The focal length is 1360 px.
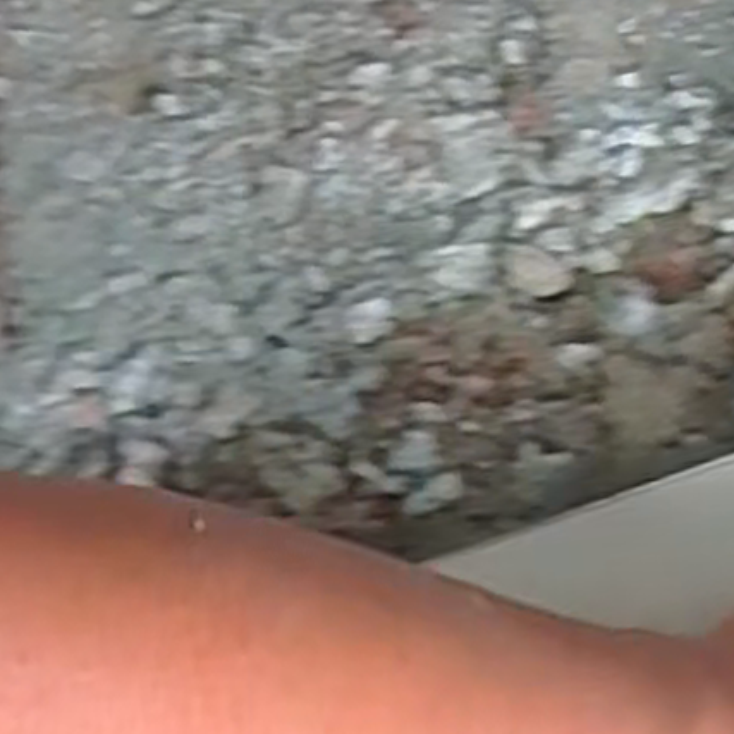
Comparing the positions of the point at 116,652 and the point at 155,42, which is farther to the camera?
the point at 155,42

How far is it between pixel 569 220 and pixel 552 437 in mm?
98

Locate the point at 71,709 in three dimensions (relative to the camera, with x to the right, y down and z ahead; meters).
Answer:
(-0.042, 0.049, 0.212)

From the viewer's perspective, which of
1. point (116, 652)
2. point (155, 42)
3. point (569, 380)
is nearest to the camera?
point (116, 652)

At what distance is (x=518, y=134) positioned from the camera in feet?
1.768

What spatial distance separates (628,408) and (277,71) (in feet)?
0.738

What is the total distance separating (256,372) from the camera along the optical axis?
0.499 metres

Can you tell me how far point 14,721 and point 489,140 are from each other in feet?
1.226

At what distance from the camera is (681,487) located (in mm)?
408

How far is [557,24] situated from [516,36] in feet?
0.060

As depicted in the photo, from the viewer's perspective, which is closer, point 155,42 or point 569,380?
point 569,380

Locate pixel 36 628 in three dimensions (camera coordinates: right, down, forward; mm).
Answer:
(-46, 37, 208)

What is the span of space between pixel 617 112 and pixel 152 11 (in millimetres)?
219

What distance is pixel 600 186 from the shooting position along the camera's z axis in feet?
1.714

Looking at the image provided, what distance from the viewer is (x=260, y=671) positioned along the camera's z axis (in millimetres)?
229

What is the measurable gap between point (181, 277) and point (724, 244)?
0.662ft

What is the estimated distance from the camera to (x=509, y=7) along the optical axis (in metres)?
0.574

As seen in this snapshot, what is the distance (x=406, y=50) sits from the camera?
57.2 cm

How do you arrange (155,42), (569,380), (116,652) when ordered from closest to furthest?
(116,652)
(569,380)
(155,42)

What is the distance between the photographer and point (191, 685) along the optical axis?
0.222 m

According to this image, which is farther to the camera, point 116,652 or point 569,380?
point 569,380

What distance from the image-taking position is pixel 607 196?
52.1 centimetres

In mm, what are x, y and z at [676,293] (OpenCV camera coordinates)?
(113, -27, 490)
